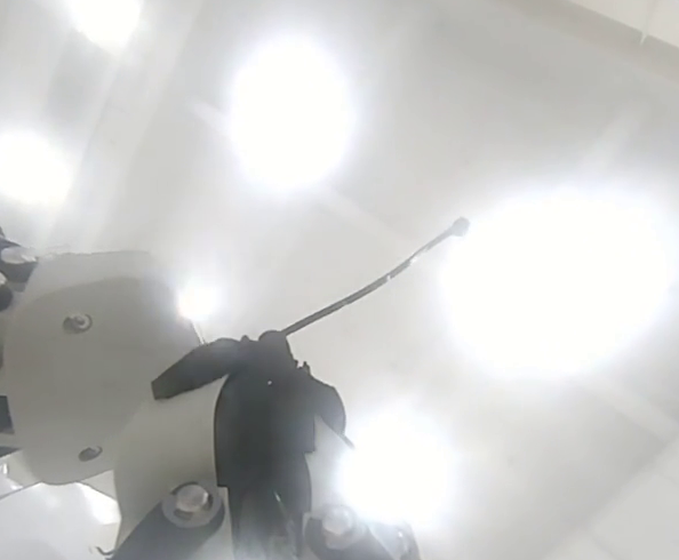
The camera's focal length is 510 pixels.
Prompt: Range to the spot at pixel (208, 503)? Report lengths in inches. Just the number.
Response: 3.3

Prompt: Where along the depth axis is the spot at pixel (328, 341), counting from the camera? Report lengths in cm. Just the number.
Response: 545.3

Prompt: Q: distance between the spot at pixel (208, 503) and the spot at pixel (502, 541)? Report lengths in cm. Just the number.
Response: 610.8

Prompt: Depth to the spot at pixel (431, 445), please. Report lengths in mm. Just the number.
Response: 5335

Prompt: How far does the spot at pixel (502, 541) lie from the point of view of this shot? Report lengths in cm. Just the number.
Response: 522.2

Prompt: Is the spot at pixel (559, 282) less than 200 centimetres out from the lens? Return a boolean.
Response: false

